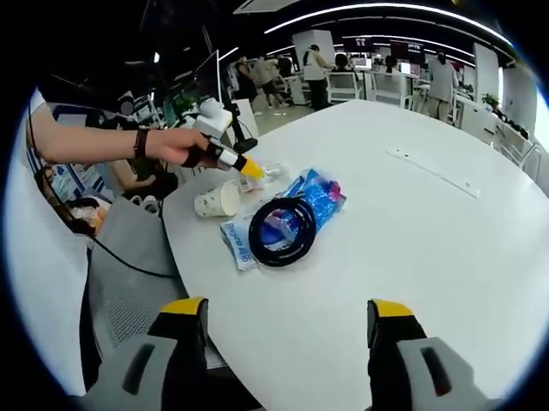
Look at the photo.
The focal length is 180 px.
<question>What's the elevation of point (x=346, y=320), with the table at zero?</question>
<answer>It's 0.0 inches up.</answer>
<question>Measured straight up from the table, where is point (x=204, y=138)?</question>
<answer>Its height is 6.4 inches.</answer>
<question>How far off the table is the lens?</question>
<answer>The camera is at 9.6 inches.</answer>
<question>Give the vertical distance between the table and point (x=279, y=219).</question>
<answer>Its height is 1.6 inches.</answer>
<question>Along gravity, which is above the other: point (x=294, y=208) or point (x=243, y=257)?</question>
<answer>Point (x=294, y=208) is higher.</answer>
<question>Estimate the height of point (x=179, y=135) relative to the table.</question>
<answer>Its height is 7.6 inches.</answer>
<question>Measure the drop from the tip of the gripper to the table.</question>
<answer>The tips are 4.5 inches up.</answer>
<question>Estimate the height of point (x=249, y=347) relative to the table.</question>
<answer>Its height is 0.0 inches.</answer>
